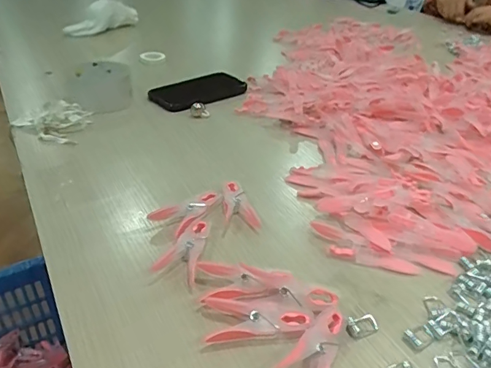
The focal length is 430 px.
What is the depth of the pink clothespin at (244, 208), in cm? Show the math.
Edges: (225, 184), (225, 234)
Physical span ≈ 5.2 cm
Span in pixels = 234 − 184 = 50 px
Depth = focal length × physical span ÷ span in pixels = 430 × 5.2 ÷ 50 = 44.7 cm
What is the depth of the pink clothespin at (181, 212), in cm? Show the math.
Edges: (148, 220), (221, 194)
Physical span ≈ 7.6 cm
Span in pixels = √((221 − 148)² + (220 − 194)²) = 77 px
Depth = focal length × physical span ÷ span in pixels = 430 × 7.6 ÷ 77 = 42.4 cm
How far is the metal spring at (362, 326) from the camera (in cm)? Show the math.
Edges: (345, 328), (378, 328)
Physical span ≈ 2.5 cm
Span in pixels = 378 − 345 = 33 px
Depth = focal length × physical span ÷ span in pixels = 430 × 2.5 ÷ 33 = 32.6 cm
